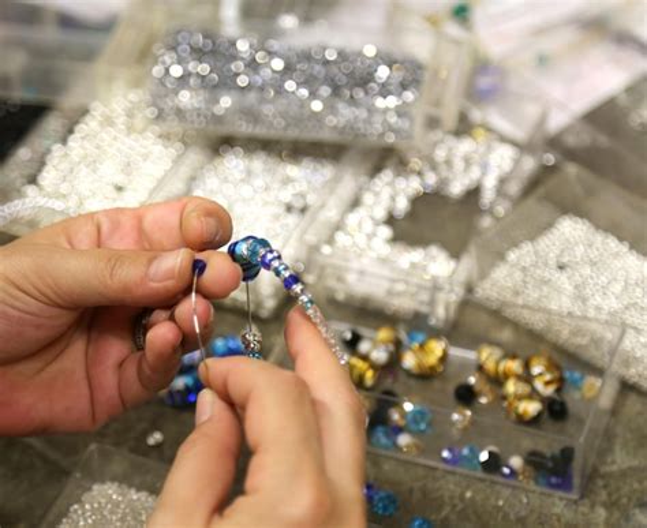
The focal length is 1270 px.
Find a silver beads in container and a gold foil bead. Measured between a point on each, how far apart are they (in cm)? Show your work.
Silver beads in container: pixel (284, 88), depth ≈ 56.6 cm
Gold foil bead: pixel (425, 358), depth ≈ 47.6 cm
Gap in the image plane ≈ 12.7 cm
Depth gap = 56.6 - 47.6 = 9.0 cm
Total distance = √(gap in the image plane² + depth gap²) = √(12.7² + 9.0²) = 15.6 cm
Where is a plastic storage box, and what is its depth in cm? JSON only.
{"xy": [493, 412], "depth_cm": 46.8}
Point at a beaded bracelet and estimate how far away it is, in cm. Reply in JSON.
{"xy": [251, 268], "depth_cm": 39.5}
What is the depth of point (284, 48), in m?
0.578
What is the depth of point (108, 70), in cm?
58.2
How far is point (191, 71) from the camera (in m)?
0.571
